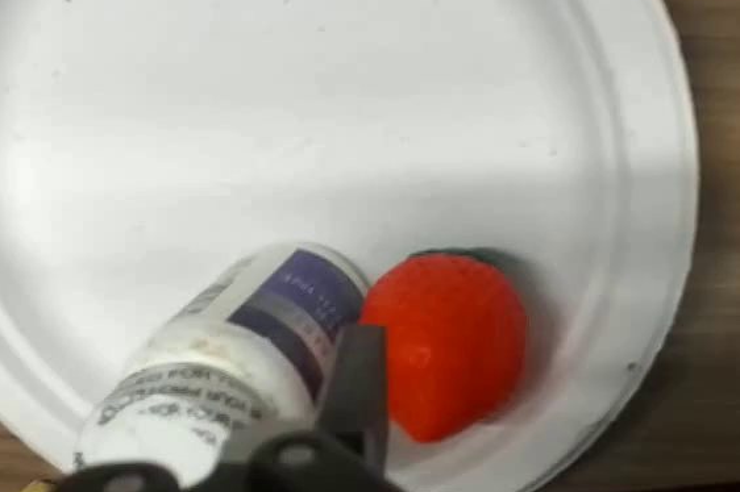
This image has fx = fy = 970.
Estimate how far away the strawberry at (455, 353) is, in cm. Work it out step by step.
Real size ≈ 4.1 cm
Edge pixels: (427, 254), (475, 424)
Size in the image = √((475 − 427)² + (424 − 254)²) = 177 px
Depth = focal length × real size / size in the image = 970 × 4.1 / 177 = 22.5 cm
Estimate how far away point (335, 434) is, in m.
0.124
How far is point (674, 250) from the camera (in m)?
0.227
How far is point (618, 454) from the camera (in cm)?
26.9
